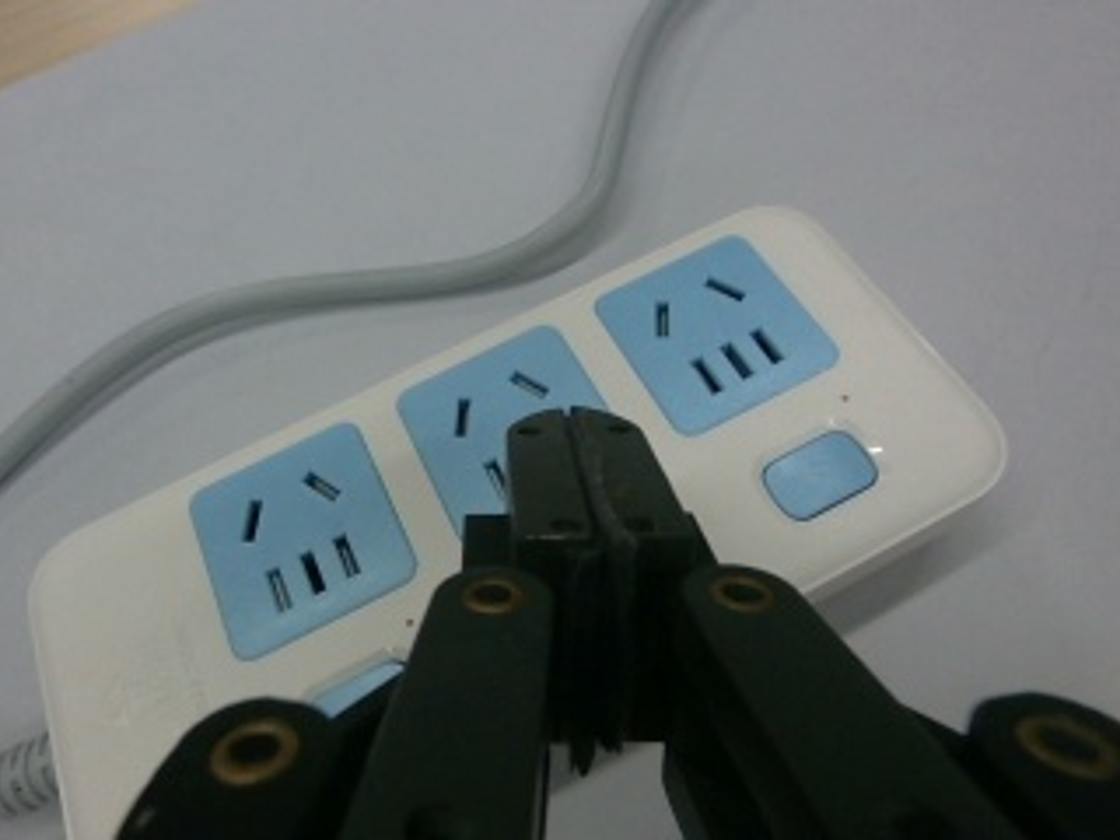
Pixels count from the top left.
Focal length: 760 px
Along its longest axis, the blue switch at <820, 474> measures 2 cm.
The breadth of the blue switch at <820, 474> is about 1 cm.
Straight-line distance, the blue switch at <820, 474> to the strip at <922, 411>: 2 cm.
